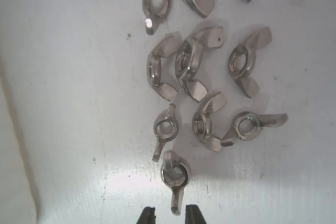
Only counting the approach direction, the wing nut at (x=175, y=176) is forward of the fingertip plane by 0.8 in.
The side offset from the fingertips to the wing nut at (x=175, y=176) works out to 0.4 in right.
